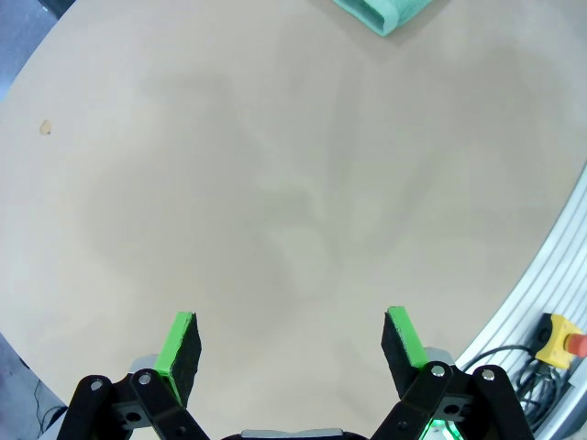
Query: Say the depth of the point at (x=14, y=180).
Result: 28.3 cm
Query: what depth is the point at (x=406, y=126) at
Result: 29.0 cm
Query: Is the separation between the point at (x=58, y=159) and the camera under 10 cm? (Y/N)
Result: N
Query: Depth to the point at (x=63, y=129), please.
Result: 28.2 cm
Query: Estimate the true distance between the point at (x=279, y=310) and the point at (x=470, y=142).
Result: 24.8 cm
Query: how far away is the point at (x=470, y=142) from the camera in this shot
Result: 29.2 cm
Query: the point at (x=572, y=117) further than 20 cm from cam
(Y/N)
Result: Y
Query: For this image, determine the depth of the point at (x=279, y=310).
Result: 29.8 cm
